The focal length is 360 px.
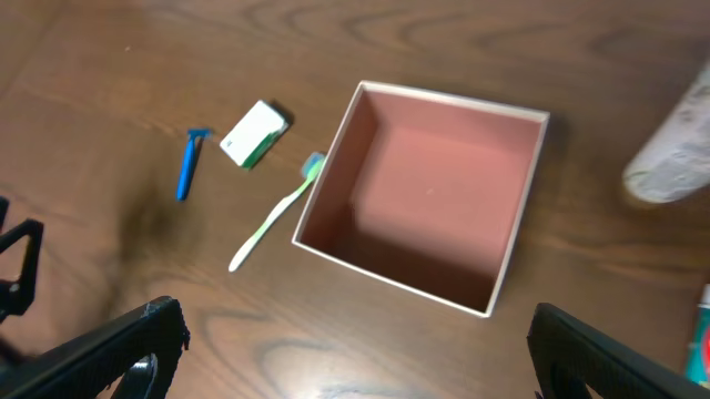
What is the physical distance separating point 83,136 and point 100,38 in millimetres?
232

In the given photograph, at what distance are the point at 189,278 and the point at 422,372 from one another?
1.052 feet

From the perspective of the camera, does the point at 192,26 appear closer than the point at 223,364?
No

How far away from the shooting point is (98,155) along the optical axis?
613 mm

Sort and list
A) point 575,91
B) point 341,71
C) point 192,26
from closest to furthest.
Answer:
point 575,91
point 341,71
point 192,26

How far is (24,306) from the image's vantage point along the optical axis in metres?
0.344

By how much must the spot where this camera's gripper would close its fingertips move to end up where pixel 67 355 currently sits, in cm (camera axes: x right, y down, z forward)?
(-5.2, -0.6, -3.0)

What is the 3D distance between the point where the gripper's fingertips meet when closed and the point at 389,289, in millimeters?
319

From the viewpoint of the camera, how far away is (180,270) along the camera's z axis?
0.490 meters

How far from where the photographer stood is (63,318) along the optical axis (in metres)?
0.523

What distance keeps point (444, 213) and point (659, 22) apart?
333mm

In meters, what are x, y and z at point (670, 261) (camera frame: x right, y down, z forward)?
(0.302, 0.060, 0.337)

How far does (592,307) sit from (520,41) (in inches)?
12.79

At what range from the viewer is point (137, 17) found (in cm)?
70.7

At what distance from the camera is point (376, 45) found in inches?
20.33

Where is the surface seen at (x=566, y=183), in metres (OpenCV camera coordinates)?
(0.231, -0.016, 0.386)

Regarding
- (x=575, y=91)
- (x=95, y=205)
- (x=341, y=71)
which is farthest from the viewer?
(x=95, y=205)

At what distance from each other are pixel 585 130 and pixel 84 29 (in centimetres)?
93.5

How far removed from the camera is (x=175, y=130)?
57.8 cm

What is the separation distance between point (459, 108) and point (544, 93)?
13.8 cm

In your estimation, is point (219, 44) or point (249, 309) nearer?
point (249, 309)

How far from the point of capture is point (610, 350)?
0.066m

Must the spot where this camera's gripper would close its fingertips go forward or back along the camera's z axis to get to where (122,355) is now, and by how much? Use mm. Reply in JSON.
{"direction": "back", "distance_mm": 23}

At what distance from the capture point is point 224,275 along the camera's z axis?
0.469m

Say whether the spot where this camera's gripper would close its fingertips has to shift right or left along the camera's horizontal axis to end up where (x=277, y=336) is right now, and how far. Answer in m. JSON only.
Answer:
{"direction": "left", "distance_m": 0.087}

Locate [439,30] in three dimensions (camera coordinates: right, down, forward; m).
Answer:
(0.122, -0.231, 0.494)
